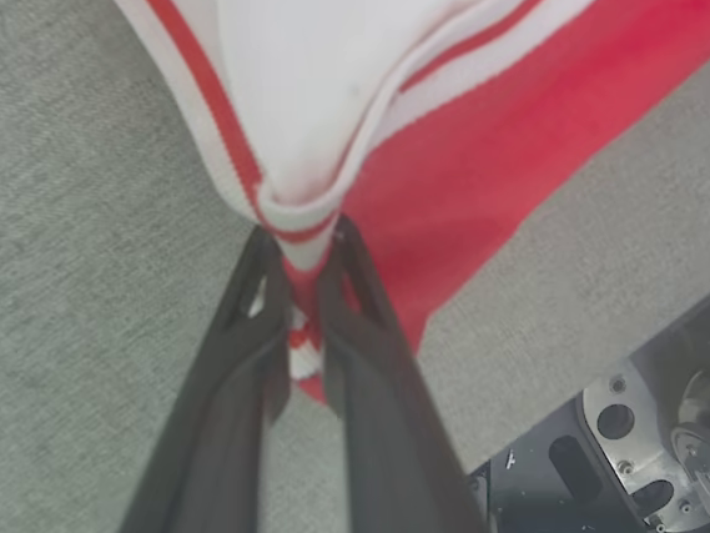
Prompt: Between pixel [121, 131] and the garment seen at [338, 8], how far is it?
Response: Around 2.2 in, point to point.

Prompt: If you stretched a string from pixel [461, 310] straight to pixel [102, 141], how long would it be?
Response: About 4.0 in apart.

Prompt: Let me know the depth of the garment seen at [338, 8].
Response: Close to 4.5 in.

